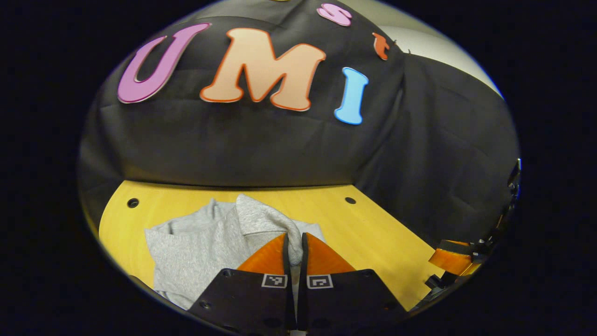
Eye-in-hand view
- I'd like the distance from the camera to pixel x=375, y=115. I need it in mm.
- about 552 millimeters
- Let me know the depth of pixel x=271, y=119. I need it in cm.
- about 39 centimeters
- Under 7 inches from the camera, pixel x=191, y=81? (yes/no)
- no
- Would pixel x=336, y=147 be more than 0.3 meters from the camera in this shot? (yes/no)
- yes
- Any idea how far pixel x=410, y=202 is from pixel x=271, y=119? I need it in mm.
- about 784 millimeters
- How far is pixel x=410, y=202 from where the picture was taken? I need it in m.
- about 0.61 meters
